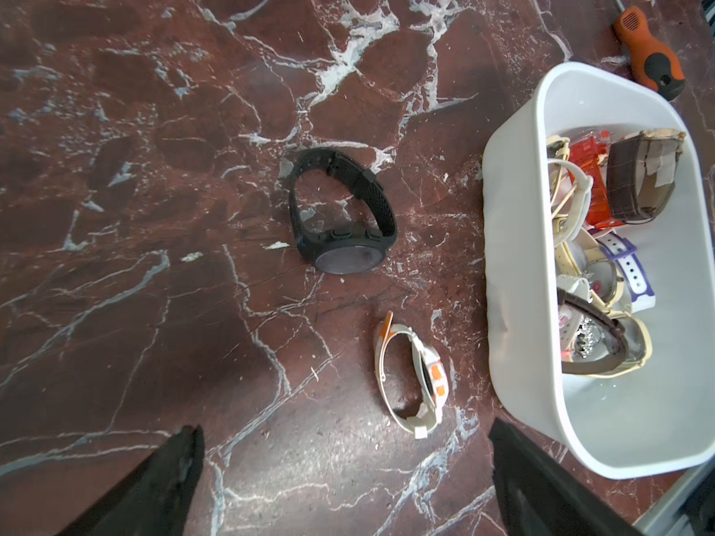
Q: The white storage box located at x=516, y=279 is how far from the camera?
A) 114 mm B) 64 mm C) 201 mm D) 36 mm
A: C) 201 mm
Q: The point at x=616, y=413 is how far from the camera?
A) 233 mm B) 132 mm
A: A) 233 mm
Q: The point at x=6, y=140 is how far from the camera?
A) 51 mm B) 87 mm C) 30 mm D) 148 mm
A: D) 148 mm
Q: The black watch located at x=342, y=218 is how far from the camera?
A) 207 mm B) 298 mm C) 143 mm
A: A) 207 mm
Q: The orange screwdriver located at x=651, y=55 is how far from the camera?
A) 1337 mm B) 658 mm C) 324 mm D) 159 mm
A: C) 324 mm
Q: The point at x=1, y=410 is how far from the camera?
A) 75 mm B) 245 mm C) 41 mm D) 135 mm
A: D) 135 mm
